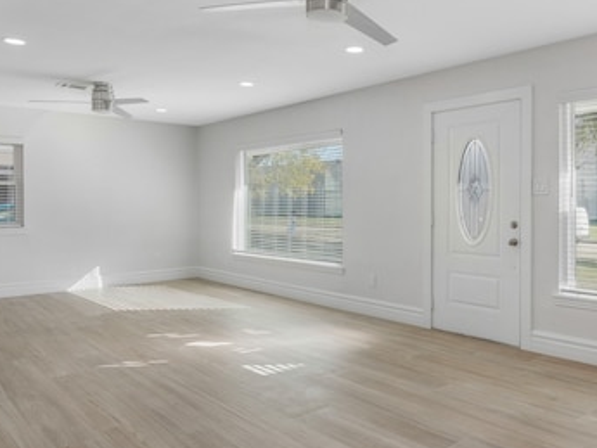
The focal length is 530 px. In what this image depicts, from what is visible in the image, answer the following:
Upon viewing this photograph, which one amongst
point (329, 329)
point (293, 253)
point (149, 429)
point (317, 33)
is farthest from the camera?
point (293, 253)

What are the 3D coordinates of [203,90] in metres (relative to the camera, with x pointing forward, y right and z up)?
(6.09, -1.04, 1.50)

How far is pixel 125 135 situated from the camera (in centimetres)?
823

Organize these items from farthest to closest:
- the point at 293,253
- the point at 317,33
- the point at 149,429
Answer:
the point at 293,253 > the point at 317,33 > the point at 149,429

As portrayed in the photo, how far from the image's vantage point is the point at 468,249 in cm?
477

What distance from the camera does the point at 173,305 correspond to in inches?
262

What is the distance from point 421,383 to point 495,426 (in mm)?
780

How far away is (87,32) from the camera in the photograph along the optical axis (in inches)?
163

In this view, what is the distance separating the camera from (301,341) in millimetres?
4778

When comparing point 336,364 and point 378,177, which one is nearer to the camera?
point 336,364

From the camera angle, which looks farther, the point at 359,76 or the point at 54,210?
the point at 54,210

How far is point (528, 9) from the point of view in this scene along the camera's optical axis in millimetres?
3303

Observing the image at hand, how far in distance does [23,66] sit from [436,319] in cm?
458

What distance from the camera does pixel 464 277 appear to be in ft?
15.8

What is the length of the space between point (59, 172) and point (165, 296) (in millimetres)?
2303

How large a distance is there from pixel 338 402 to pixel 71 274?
18.5 ft

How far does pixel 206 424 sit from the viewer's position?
3.10m

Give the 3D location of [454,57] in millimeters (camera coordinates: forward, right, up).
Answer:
(4506, 1382, 1468)

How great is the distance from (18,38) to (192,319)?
306 centimetres

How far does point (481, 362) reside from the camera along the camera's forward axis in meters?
4.02

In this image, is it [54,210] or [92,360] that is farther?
[54,210]

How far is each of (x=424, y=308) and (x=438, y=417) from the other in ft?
7.30

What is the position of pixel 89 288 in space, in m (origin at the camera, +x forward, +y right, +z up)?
(7.95, -2.90, -0.89)
